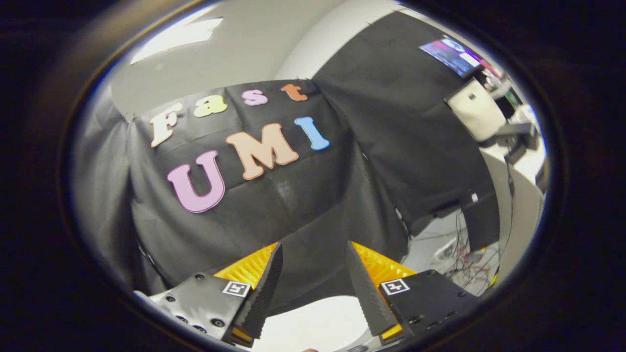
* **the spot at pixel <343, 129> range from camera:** 1143 mm
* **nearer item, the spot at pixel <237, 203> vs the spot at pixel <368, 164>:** the spot at pixel <237, 203>
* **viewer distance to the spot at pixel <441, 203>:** 967 mm
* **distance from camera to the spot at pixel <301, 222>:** 771 mm
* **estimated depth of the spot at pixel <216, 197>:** 644 mm
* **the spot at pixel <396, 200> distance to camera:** 1132 mm
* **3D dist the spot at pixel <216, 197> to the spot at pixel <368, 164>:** 1010 mm
